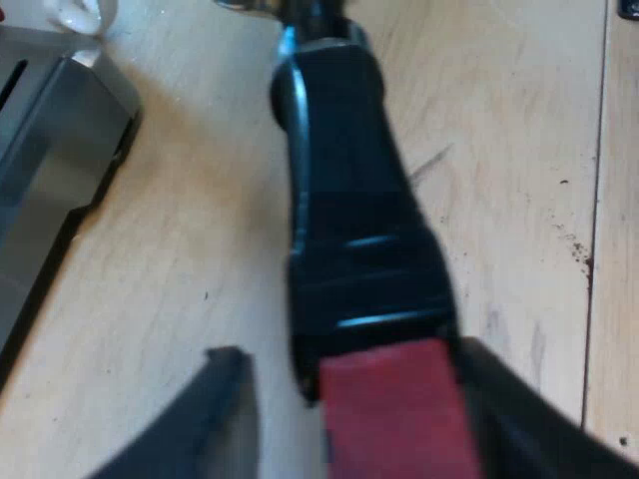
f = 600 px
1. Camera-to-wooden table at (519, 150) range?
A: 68 inches
B: 39 inches
C: 22 inches
D: 13 inches
D
2. how far is it the espresso machine at (50, 150) to the wooden table at (519, 150)
A: 9 inches
B: 1 inch
C: 2 inches
D: 4 inches
A
3. Is point (59, 14) set back farther from the camera than the espresso machine at (50, 150)?
A: No
B: Yes
B
4. Guess how far point (619, 194) is from the lens.
A: 12 inches
B: 7 inches
C: 4 inches
A
5. Let me know the depth of point (604, 79).
A: 7 inches
B: 14 inches
B
6. Of point (590, 363) and point (93, 226), which has the smaller depth?
A: point (590, 363)
B: point (93, 226)
A
7. Point (39, 390) is how far from the camera?
A: 23 inches
B: 11 inches
C: 51 inches
D: 5 inches
B
8. Report the point-to-point distance between point (590, 363) and point (619, 194). Roughly is fine.
4 inches
